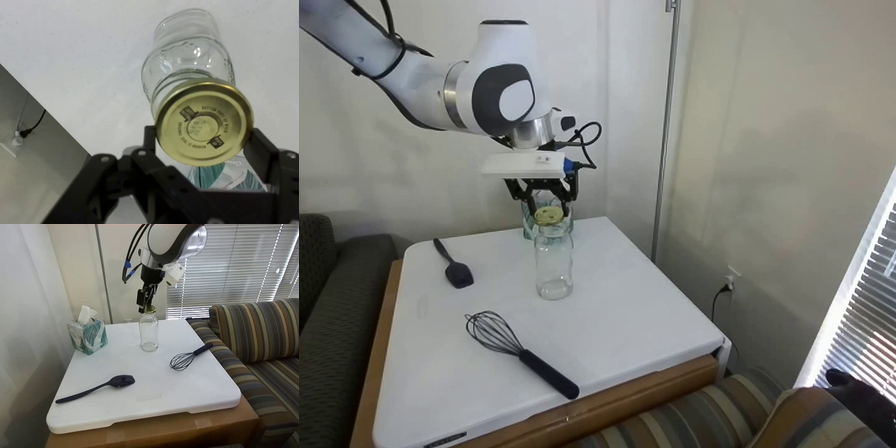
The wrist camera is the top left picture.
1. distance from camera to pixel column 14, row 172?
That's 0.818 metres.
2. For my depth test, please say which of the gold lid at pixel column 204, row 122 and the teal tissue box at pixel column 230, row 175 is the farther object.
That's the teal tissue box.
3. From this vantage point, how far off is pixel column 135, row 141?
The camera is 0.445 metres from pixel column 135, row 141.
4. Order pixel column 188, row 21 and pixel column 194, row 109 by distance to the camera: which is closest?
Pixel column 194, row 109.
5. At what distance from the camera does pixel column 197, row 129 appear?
Somewhere near 0.156 metres.
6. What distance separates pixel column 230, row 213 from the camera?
Somewhere near 0.080 metres.
